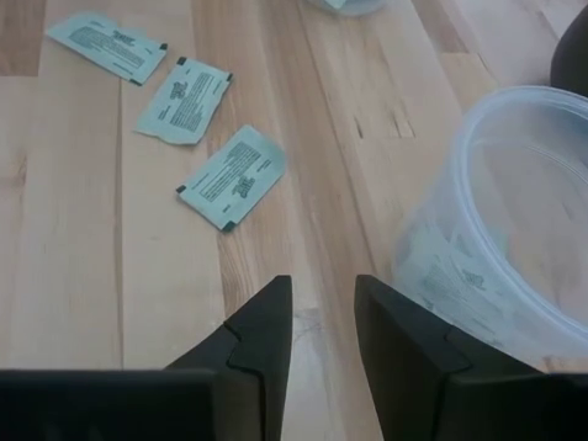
1. Find the true width of the green-and-white Stevia sachet at column 242, row 170. In inches, please.
1.4 in
